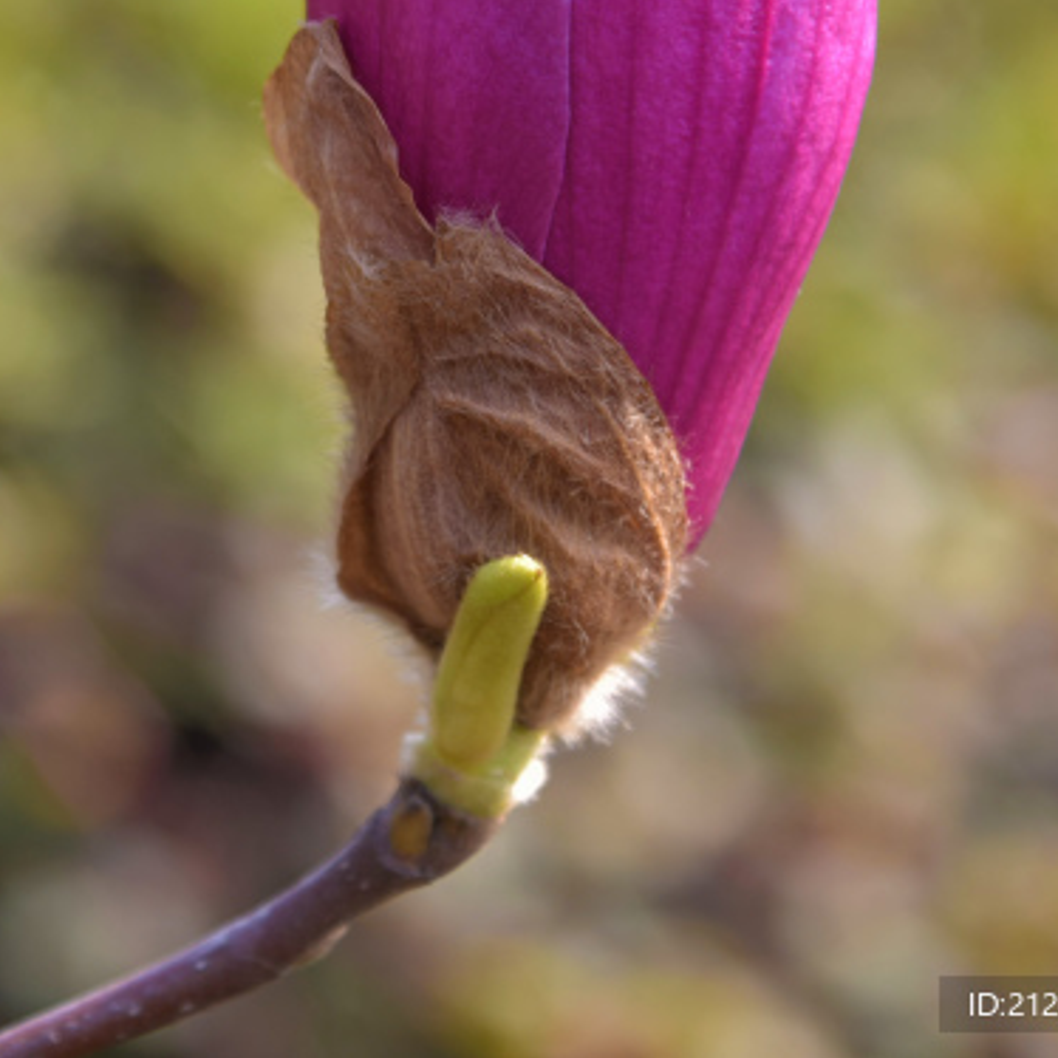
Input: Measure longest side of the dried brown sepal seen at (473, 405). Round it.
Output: About 0.04 m, I think.
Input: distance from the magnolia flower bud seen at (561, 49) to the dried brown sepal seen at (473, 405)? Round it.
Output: About 0.02 m.
